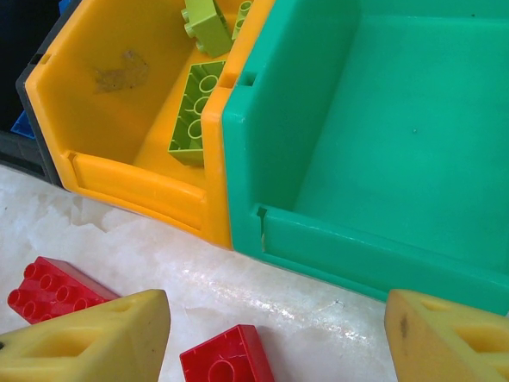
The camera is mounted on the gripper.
Prompt: Align with the bare green bin at <413, 140>: left or right?
Response: right

Prompt: In gripper-forward terms, how far away is the bare green bin at <413, 140> from the tips (metres)?
Response: 0.099

Prompt: Quick one: in the hand's frame, is the bare green bin at <413, 140> up or down from the tool line, and how far (metres)? Use signs: + is up.
Response: +0.014

